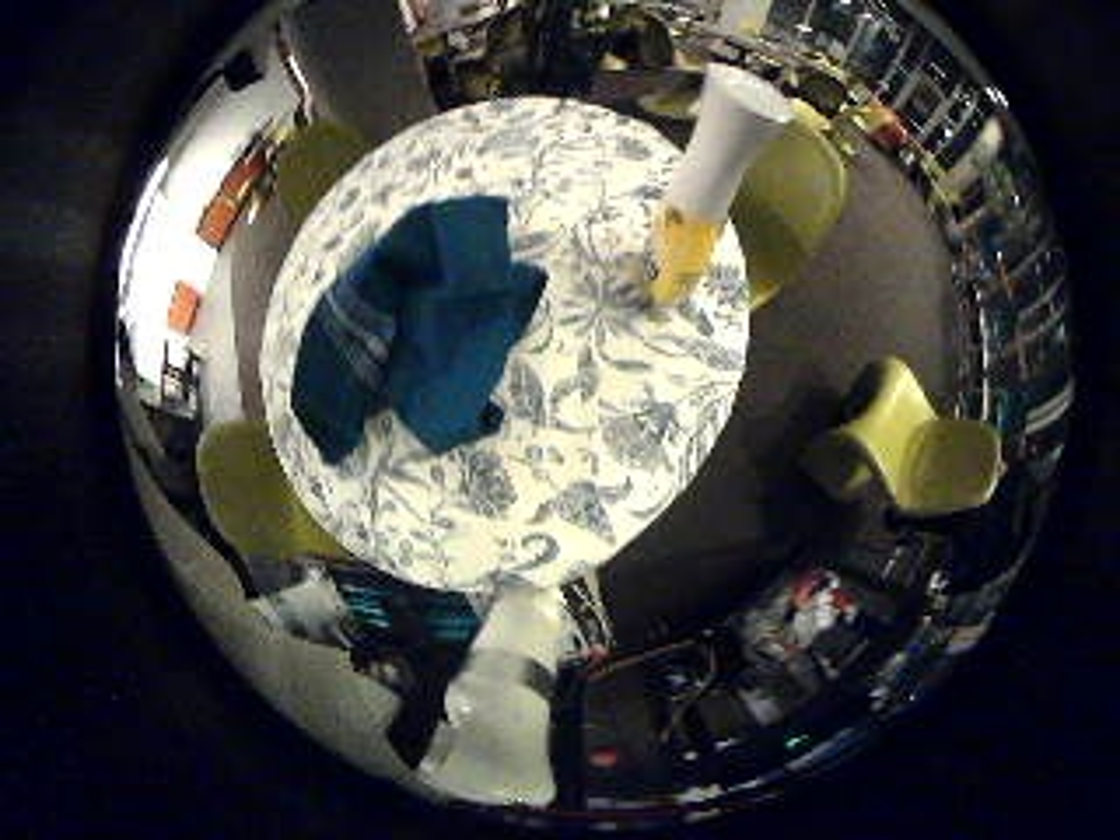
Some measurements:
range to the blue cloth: 9.0 inches
